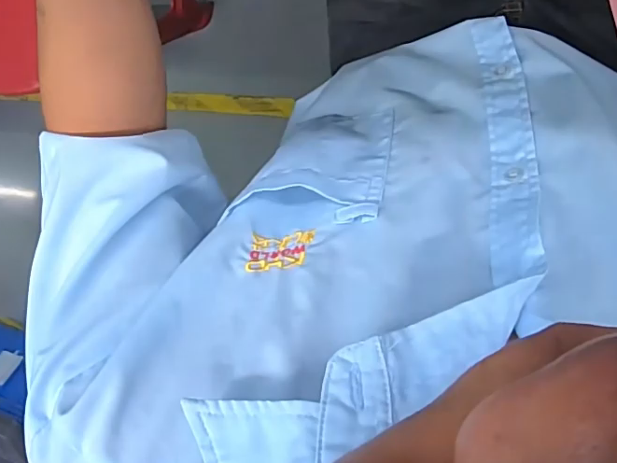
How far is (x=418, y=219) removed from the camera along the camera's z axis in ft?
0.99

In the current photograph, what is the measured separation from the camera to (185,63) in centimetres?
115.5

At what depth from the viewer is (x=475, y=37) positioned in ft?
1.28

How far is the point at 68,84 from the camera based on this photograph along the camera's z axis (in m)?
0.32

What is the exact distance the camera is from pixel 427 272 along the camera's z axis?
277mm

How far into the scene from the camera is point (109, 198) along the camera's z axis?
0.32 m
